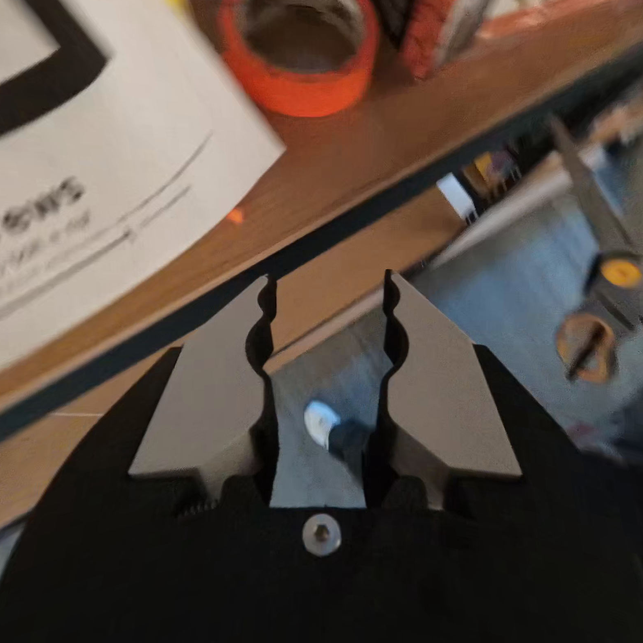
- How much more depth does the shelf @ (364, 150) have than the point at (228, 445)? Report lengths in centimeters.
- Around 14.0 cm.
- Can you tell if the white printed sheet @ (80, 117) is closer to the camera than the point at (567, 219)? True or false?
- True.
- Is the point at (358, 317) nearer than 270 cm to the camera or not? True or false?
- True.
